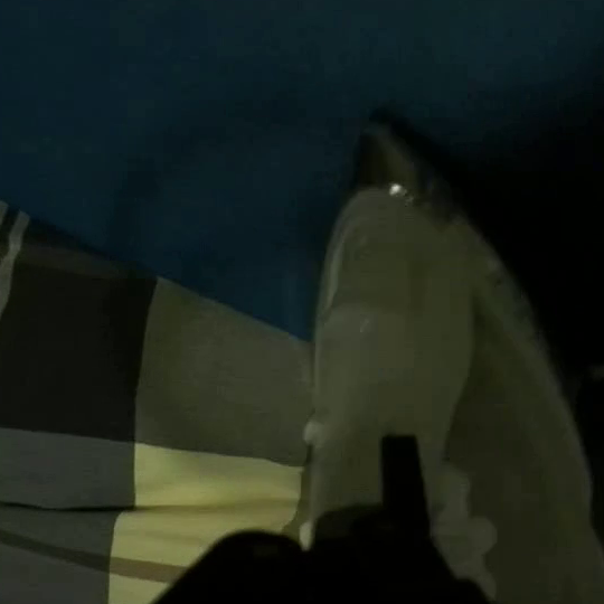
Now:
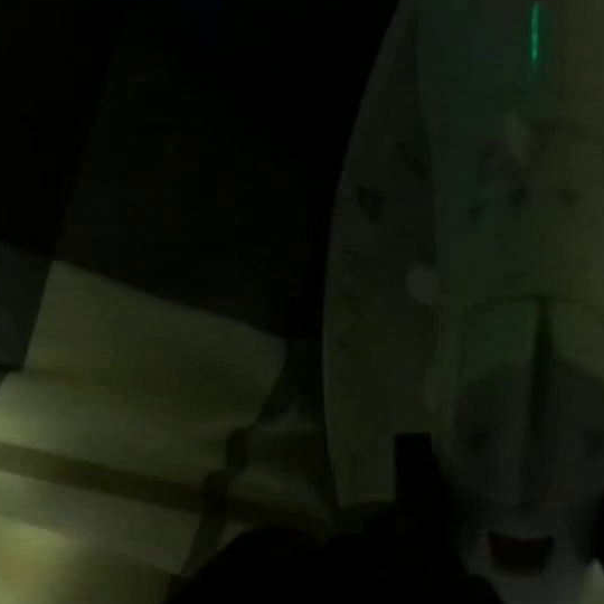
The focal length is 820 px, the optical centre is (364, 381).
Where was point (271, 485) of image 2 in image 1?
hidden
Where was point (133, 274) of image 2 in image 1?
[183, 438]
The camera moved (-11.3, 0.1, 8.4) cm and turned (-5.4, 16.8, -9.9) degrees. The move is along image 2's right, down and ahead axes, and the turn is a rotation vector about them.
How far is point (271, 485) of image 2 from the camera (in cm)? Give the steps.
Same point in image 1: hidden, so can't triangulate
Estimated depth ~ 27.2 cm
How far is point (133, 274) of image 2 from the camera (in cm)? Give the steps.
Same point in image 1: (183, 438)
Lens distortion: small
Corrected for the turn = (183, 438) rotated by (5.4, -16.8, 9.9) degrees = (-95, 304)
Parallax in x = -95 - 133 = -228 px
Pixels from centre = -95 - 364 = -459 px
Depth = (focal length * move right - pixels from centre * move ahead) / parallax = (820 * (-11.3) - (-459) * 8.4) / (-228) = (-9266 - (-3855.6)) / (-228) = -5410.4 / (-228) = 23.7 cm
